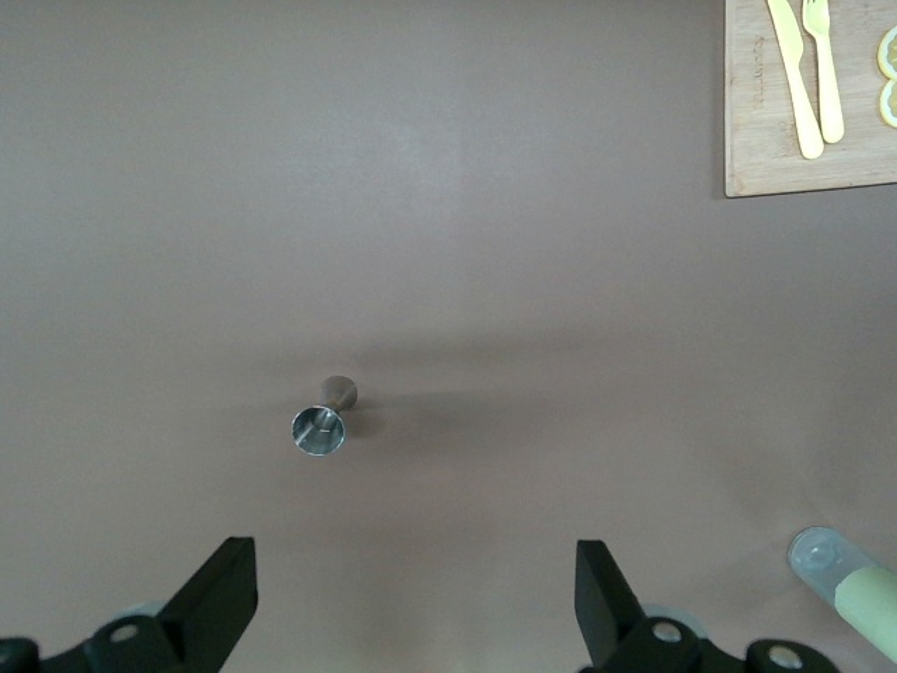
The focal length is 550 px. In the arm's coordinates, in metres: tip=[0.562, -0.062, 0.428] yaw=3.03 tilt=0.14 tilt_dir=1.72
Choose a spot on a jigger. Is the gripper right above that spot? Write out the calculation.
Jigger: at (318, 431)
Spot straight below the gripper: (428, 309)
Gap right in the image ≈ -0.105 m
Gap up in the image ≈ -0.094 m
Image right, in the arm's axes = (cos(yaw), sin(yaw)) = (cos(3.03), sin(3.03)) = (-0.994, 0.111)
Image up, in the arm's axes = (-sin(yaw), cos(yaw)) = (-0.111, -0.994)
Move = gap right · image right + gap up · image up = -0.105 · (-0.994, 0.111) + (-0.094) · (-0.111, -0.994) = (0.115, 0.082) m
Target = tip + move = (0.562, -0.062) + (0.115, 0.082) = (0.677, 0.020) m
Length of the move = √(0.115² + 0.082²) = 0.141 m
Lined up (within 0.02 m)? 0.141 ≥ 0.02, so no
